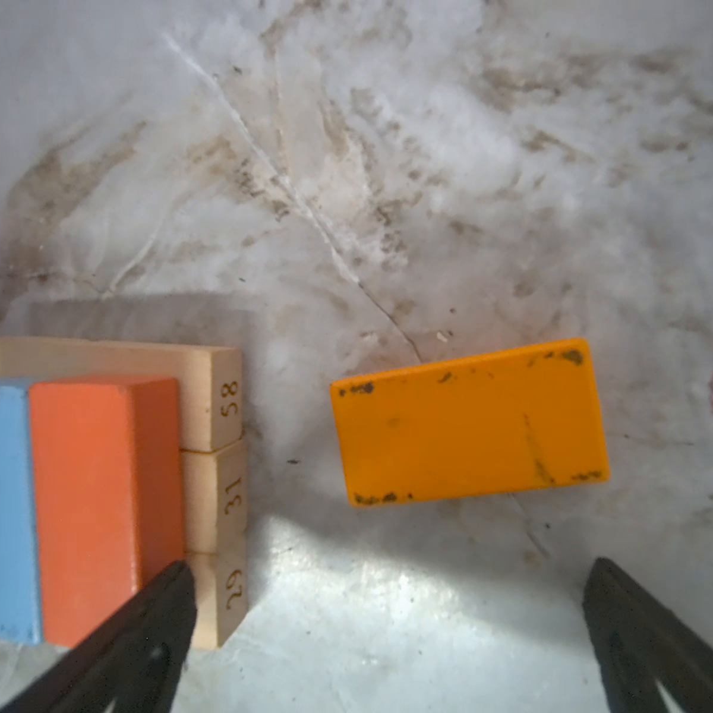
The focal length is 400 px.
Suppose the dark orange block near (104, 422) leans over sideways onto the yellow-orange block near (485, 424). Which side of the dark orange block near (104, 422) should be propped, left or right, camera's view?
right
Sliding the camera sideways to get the dark orange block near (104, 422) out of the shot quickest, which way should it move, left or right?
right
